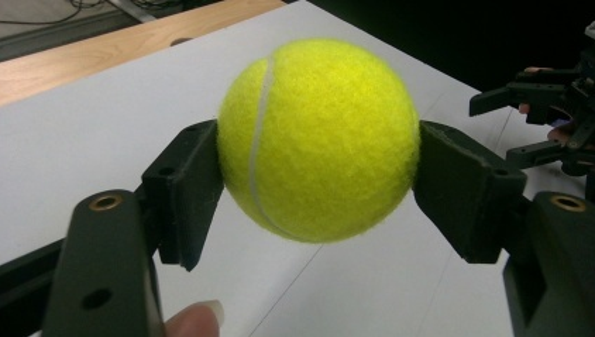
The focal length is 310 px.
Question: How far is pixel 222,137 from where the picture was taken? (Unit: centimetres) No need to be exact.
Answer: 10 cm

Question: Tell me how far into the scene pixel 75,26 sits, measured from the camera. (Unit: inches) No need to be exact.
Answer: 61 in

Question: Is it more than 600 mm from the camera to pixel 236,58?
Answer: No

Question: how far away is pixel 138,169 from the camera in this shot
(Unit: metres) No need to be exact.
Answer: 0.26 m

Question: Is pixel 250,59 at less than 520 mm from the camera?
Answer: Yes

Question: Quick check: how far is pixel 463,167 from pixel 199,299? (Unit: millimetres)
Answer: 186 mm

